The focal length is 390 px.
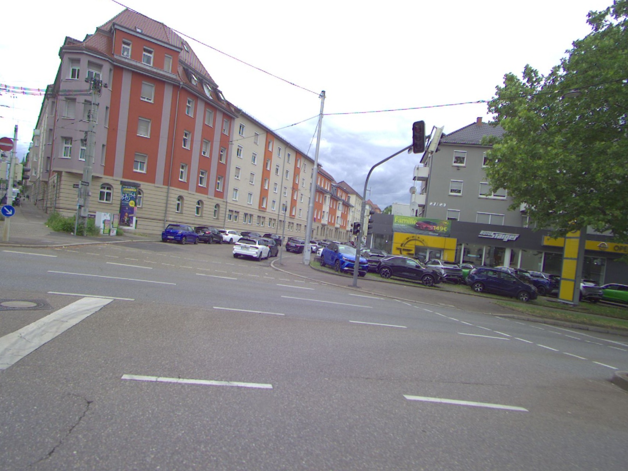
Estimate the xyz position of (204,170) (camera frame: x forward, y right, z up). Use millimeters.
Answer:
(43373, -12453, 7063)

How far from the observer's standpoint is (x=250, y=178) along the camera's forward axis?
175ft

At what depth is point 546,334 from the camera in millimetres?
13242

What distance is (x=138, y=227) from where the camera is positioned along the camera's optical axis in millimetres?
36987

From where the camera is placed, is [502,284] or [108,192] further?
[108,192]

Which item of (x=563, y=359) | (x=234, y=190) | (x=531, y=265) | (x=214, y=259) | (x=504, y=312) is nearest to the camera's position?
(x=563, y=359)

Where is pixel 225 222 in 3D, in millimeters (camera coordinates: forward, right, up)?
(48107, -11146, 1557)

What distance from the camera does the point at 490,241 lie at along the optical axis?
34.5 meters

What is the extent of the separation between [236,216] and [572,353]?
1771 inches

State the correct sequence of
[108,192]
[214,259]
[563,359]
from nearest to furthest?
[563,359] < [214,259] < [108,192]

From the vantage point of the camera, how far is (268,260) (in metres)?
27.4

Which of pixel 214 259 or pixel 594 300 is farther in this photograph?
pixel 594 300

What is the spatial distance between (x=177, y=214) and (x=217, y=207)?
7.58 m

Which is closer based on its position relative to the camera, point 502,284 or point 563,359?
point 563,359

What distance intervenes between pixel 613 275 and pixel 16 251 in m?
40.3

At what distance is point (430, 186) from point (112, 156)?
100ft

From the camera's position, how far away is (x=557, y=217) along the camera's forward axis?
21.0 m

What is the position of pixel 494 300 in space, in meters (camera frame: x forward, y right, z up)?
(23.37, 10.65, -3.70)

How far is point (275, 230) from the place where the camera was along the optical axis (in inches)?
2452

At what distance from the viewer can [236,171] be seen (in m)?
50.0

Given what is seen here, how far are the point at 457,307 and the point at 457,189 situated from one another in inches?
954

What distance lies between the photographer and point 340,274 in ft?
72.9

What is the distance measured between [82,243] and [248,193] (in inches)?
1418
